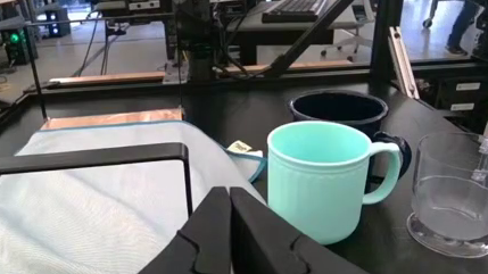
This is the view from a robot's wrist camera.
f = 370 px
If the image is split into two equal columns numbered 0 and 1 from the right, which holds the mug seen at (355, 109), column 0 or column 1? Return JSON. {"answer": "column 0"}
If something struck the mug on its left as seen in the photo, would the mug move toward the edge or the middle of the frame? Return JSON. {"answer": "the edge"}
